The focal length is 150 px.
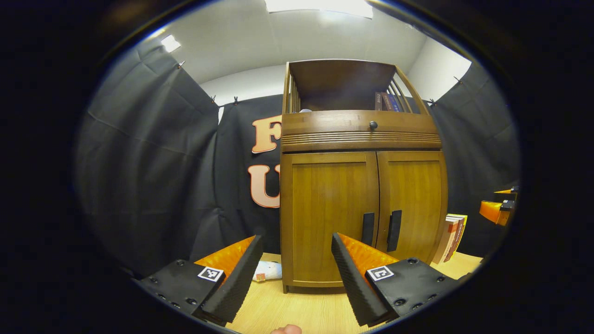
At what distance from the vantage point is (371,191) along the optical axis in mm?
375

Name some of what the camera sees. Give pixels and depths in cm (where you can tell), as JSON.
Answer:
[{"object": "cabinet", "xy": [361, 185], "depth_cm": 38.3}, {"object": "table", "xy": [297, 311]}]

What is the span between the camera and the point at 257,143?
1044 millimetres

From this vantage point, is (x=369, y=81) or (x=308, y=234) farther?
(x=369, y=81)

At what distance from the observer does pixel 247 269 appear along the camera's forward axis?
0.087 meters

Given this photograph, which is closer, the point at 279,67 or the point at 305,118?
the point at 305,118

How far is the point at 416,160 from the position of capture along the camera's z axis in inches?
13.79

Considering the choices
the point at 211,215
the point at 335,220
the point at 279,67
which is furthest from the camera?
the point at 279,67

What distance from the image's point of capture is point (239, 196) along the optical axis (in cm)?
101.8

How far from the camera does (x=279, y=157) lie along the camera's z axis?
3.238 feet

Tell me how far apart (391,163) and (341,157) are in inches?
6.14

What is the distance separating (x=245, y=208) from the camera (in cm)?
99.3

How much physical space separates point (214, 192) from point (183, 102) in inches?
29.59

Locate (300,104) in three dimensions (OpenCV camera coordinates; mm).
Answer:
(31, -457, 847)

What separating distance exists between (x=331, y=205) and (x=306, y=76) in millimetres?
791

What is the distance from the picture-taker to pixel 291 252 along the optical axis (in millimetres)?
381

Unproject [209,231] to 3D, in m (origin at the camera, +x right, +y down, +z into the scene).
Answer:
(-0.588, 0.483, 0.810)

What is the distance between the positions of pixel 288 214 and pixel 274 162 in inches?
24.76
